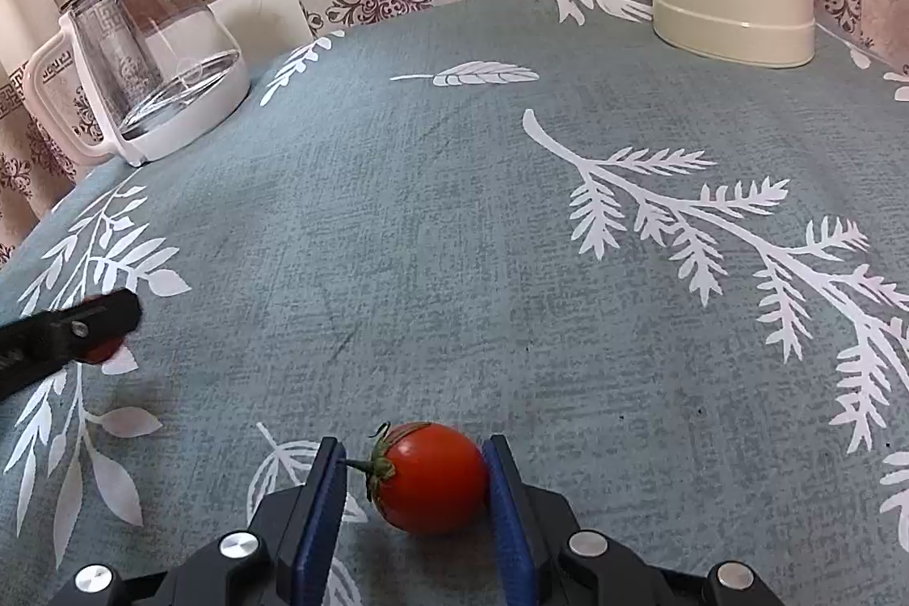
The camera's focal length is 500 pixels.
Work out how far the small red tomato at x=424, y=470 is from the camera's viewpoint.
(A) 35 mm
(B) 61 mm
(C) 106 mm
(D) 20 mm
C
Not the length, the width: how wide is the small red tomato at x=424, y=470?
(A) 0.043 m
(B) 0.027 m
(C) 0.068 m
B
